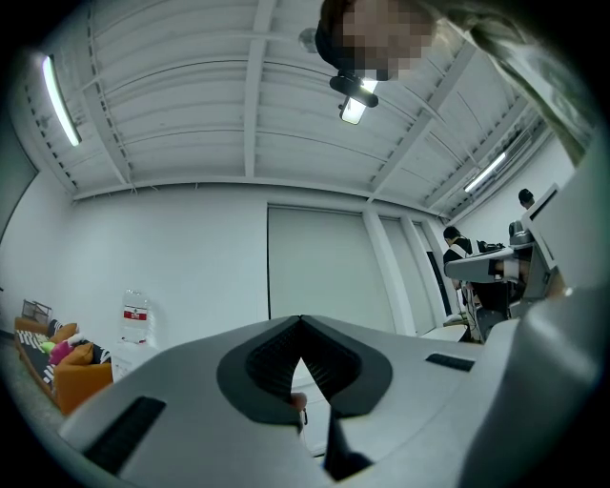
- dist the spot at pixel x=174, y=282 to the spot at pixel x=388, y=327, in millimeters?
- My estimate is 2409 millimeters.
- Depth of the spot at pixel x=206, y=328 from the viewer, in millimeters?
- Estimated at 975 millimeters.
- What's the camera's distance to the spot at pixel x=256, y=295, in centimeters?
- Maybe 122.8 centimeters.
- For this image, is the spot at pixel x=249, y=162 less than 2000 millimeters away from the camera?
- yes
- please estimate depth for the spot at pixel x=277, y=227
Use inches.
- Somewhere near 69.7 inches.
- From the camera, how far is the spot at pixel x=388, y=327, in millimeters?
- Maybe 1530 millimeters.
